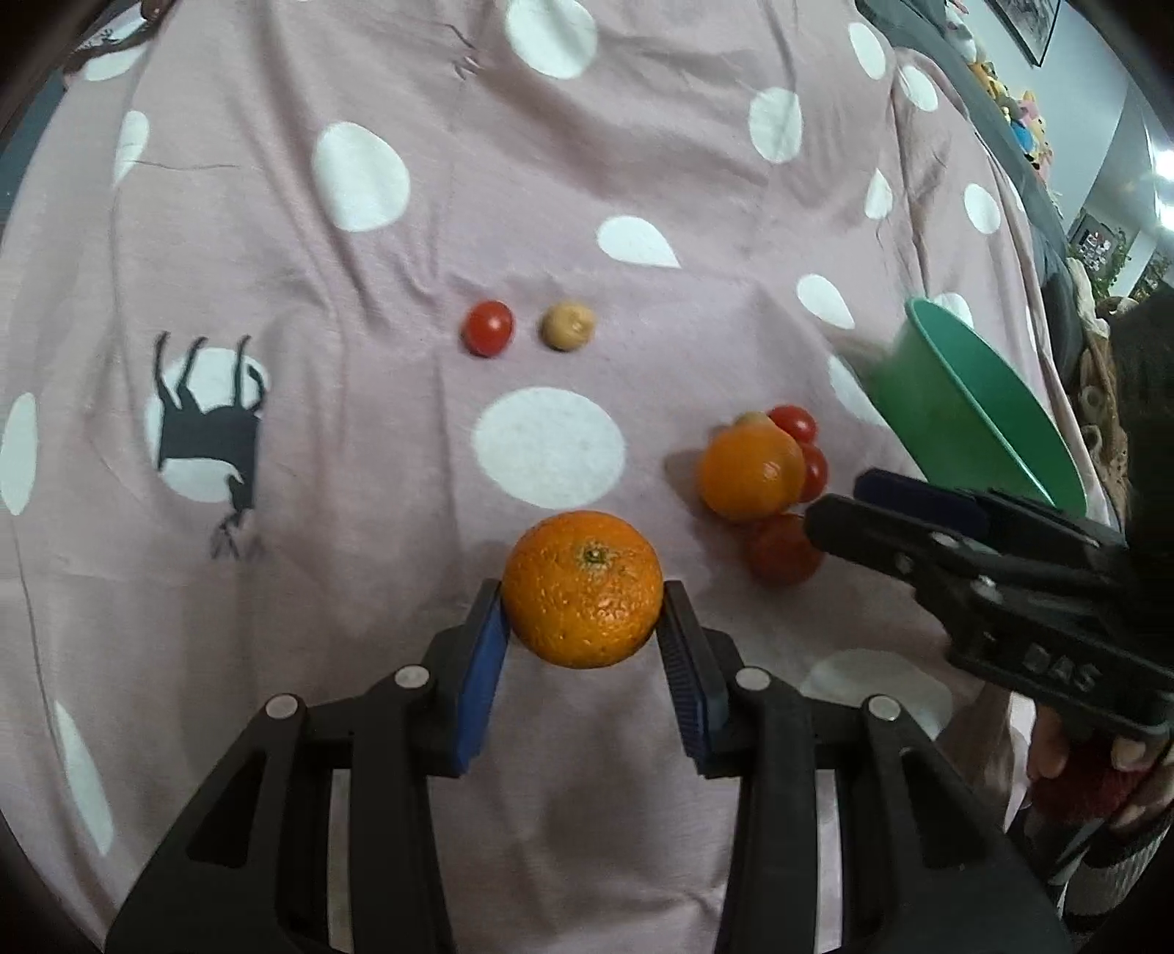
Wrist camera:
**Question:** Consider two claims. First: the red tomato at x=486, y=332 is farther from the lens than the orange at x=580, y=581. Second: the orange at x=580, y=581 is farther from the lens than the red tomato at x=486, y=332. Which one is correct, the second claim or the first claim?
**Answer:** the first claim

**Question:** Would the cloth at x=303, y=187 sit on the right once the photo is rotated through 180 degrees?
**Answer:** yes

